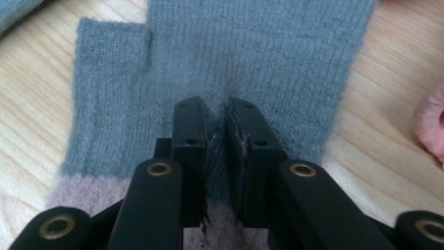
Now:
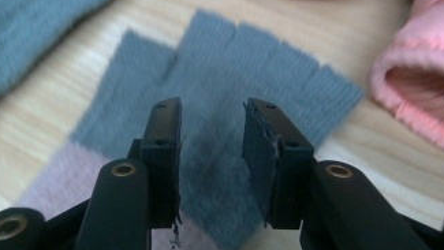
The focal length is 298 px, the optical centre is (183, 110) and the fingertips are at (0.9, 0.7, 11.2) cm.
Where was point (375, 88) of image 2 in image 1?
[422, 126]
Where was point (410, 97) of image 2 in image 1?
out of view
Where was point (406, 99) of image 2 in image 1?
out of view
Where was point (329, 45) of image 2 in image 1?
[372, 62]
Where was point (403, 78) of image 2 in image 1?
out of view
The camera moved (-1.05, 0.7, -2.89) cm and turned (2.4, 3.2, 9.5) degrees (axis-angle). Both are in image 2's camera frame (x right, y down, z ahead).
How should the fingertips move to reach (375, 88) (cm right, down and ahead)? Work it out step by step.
Same point in image 1: (422, 126)
Lens distortion: small
Without the rotation = (422, 126) rotated by (-2.4, -3.2, -9.5) degrees = (396, 101)
Parallax in x = 396 − 375 = 21 px
Pixels from centre = 396 − 183 = 213 px
Depth = (focal length × move right − pixels from centre × move ahead) ÷ parallax = (298 × (-1.05) − 213 × (-2.89)) ÷ 21 = (-312.9 − (-615.57)) ÷ 21 = 302.67 ÷ 21 = 14.4 cm
Right of the camera = (x − centre x) × depth ÷ focal length = (375 − 183) × 14.4 ÷ 298 = 9.3 cm
Down from the camera = (y − centre y) × depth ÷ focal length = (88 − 110) × 14.4 ÷ 298 = -1.1 cm
Offset = (right, down, depth) − fingertips = (9.3, -1.1, 14.4) − (0.9, 0.7, 11.2) = (8.4, -1.8, 3.2) cm
Would the fingertips close on that exact spot? no
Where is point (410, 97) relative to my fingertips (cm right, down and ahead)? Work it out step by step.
Same point in image 1: out of view, so can't triangulate
Depth by eye ≈ 13.4 cm
Right of the camera = (x − centre x) × depth ÷ focal length = (410 − 183) × 13.4 ÷ 298 = 10.2 cm
Down from the camera = (y − centre y) × depth ÷ focal length = (97 − 110) × 13.4 ÷ 298 = -0.6 cm
Offset = (right, down, depth) − fingertips = (10.2, -0.6, 13.4) − (0.9, 0.7, 11.2) = (9.3, -1.3, 2.2) cm
Would the fingertips close on that exact spot? no
